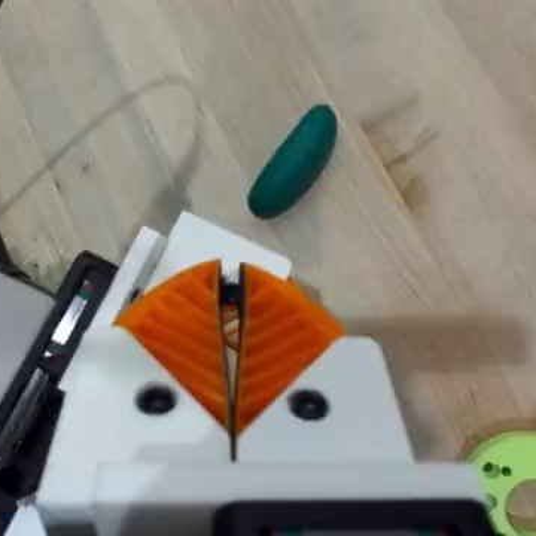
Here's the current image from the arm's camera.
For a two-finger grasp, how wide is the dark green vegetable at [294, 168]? I'd say 3.3 centimeters.
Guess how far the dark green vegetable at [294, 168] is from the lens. Looks like 37.0 centimeters.
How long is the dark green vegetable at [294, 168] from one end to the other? I make the dark green vegetable at [294, 168] about 8.9 centimeters.
